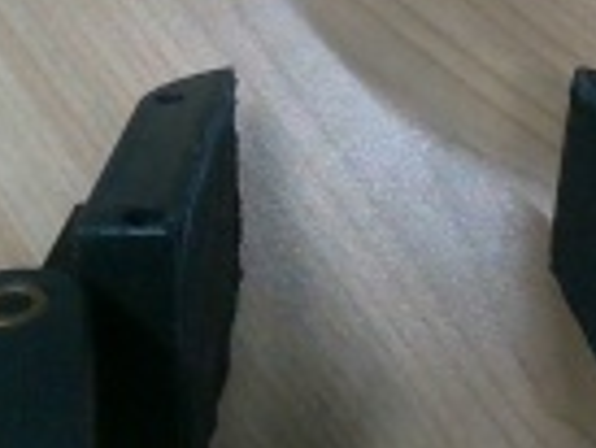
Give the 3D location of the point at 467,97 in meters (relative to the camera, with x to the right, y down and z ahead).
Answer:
(0.022, -0.016, 0.119)

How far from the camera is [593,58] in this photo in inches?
4.78

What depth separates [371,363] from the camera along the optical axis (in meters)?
0.106

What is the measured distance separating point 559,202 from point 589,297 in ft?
0.041

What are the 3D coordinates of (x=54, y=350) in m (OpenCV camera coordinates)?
(-0.016, 0.008, 0.065)

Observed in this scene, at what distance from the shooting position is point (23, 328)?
6.7 cm

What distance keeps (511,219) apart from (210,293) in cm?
4.6

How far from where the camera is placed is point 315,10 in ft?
0.411

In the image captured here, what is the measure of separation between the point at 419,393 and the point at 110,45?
0.195ft

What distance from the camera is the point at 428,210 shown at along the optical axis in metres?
0.113

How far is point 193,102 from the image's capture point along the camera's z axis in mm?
90

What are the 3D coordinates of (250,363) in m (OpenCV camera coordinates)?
(-0.005, 0.015, 0.106)

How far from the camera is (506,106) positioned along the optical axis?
119mm

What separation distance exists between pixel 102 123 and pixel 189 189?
0.155 ft

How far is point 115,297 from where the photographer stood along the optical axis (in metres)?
0.072

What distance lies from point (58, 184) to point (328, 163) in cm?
3.3

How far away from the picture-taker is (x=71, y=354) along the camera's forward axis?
0.065 m

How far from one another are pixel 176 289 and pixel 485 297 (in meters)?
0.048

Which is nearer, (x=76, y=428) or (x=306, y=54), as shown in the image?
(x=76, y=428)

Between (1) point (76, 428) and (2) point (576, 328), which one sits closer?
(1) point (76, 428)
